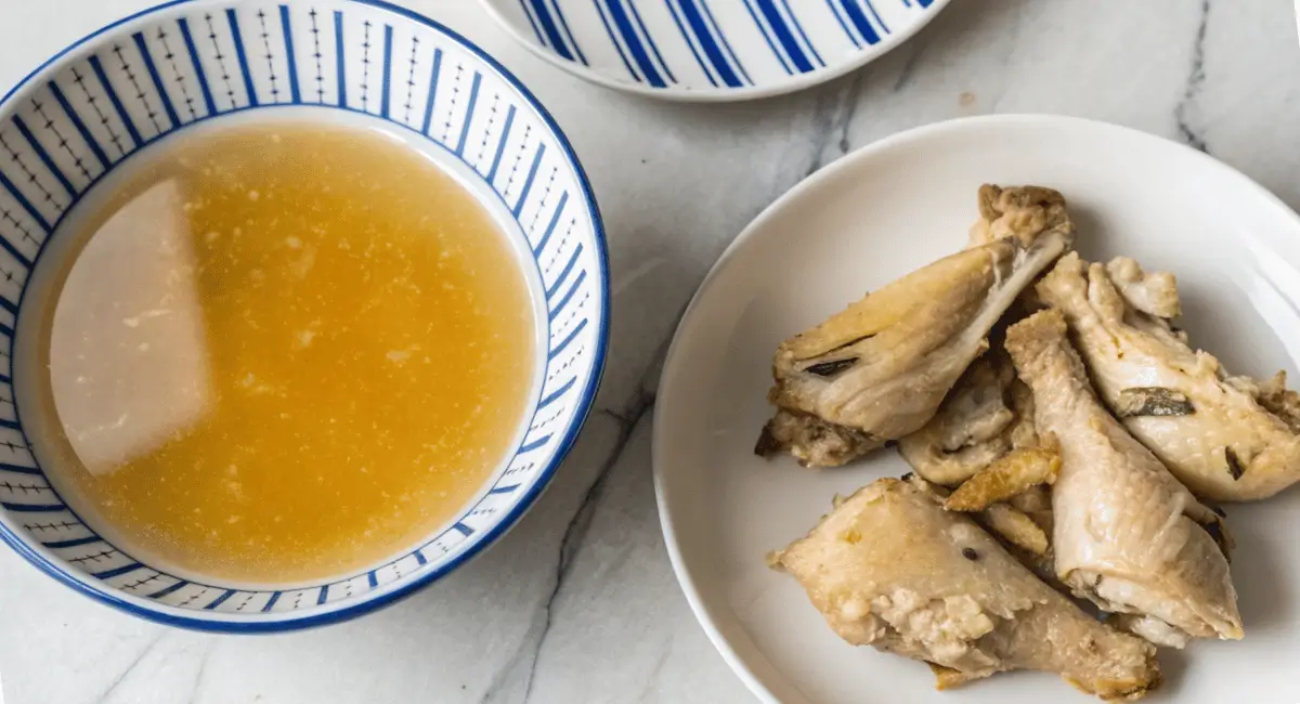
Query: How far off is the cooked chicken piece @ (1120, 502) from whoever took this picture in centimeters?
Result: 40.9
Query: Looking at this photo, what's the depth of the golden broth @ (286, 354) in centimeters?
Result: 43.4
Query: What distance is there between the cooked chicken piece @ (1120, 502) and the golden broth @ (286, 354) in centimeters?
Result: 21.1
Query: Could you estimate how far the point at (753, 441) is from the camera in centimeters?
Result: 45.4
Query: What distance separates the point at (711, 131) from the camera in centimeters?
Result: 48.1
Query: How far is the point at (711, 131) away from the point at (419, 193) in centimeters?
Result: 8.8
